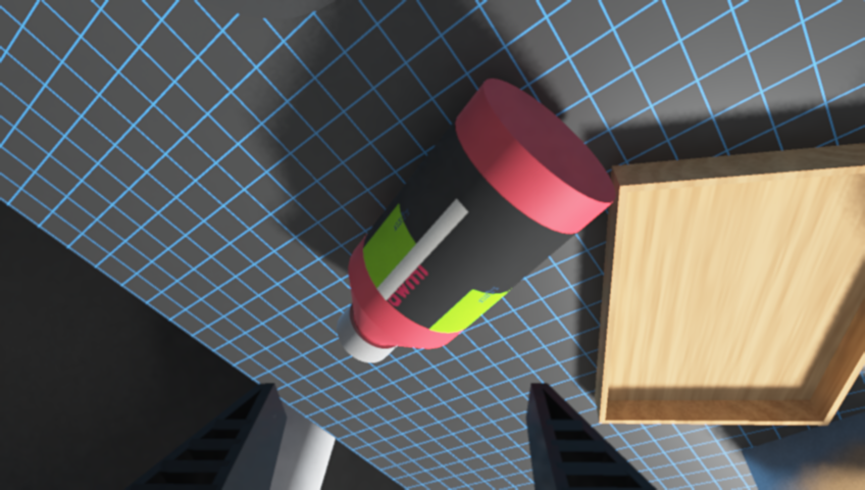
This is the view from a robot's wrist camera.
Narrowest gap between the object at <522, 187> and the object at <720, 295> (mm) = 12
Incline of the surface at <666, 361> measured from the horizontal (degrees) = 0
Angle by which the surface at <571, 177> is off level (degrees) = 90
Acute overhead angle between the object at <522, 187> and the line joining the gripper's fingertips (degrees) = 53
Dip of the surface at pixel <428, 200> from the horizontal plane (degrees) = 53
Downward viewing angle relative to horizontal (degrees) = 52
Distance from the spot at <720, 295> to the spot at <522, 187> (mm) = 147
